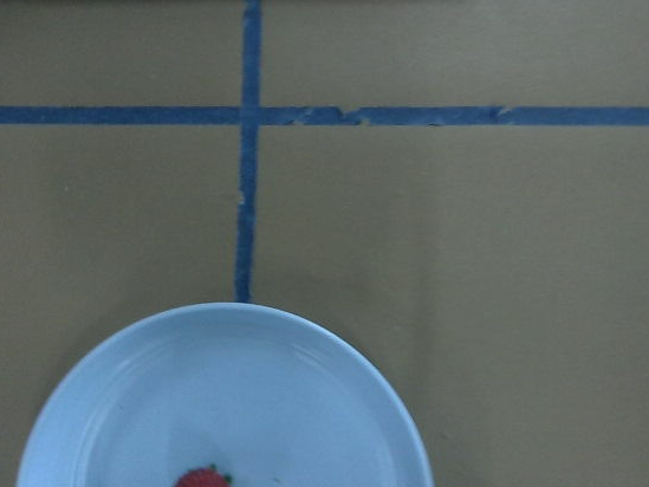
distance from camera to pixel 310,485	27.9 centimetres
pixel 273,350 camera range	28.0 centimetres
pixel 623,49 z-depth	28.0 centimetres
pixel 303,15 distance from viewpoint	29.2 centimetres
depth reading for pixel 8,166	30.0 centimetres
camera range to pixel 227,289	29.0 centimetres
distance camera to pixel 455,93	28.6 centimetres
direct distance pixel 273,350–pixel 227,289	4.1 centimetres
